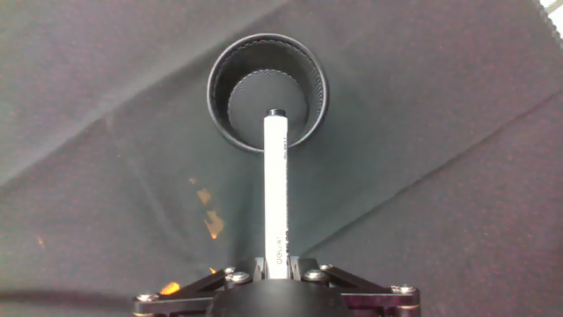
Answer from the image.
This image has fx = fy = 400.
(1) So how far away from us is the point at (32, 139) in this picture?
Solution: 37.0 centimeters
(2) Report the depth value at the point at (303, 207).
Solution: 37.9 centimeters
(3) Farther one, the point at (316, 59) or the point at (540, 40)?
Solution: the point at (540, 40)
